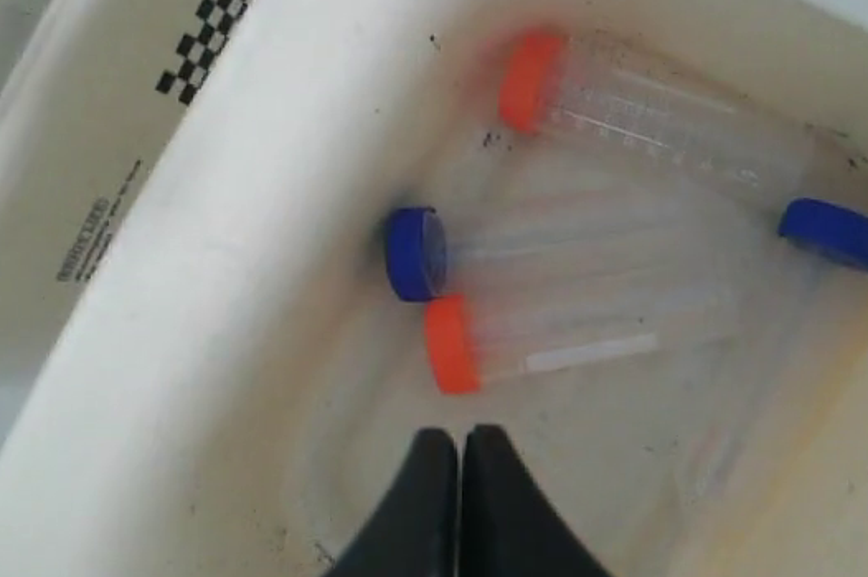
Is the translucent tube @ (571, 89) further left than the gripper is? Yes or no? no
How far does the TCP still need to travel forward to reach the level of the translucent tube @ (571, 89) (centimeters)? 20 cm
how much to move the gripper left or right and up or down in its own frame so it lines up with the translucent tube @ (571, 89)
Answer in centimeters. right: 4 cm, up: 3 cm
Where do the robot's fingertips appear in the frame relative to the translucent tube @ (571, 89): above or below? below
